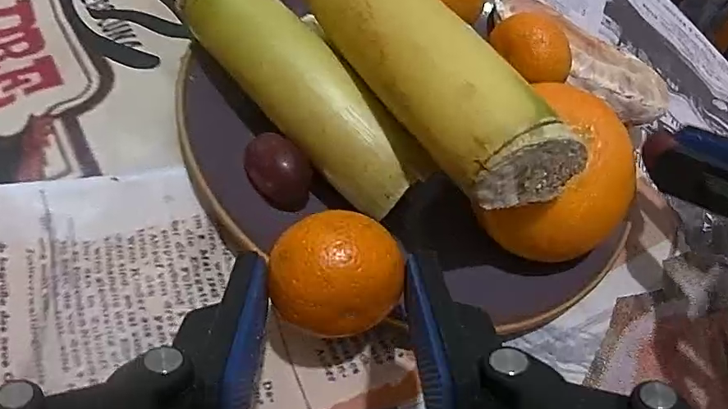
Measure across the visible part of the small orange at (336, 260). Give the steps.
Physical size ≈ 3.3 cm
Endpoints: (336, 209), (336, 338)
Size in the image = 338 - 209 = 129 px
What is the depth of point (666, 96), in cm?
20.3
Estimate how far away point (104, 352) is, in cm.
13.0
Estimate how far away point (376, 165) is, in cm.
15.4
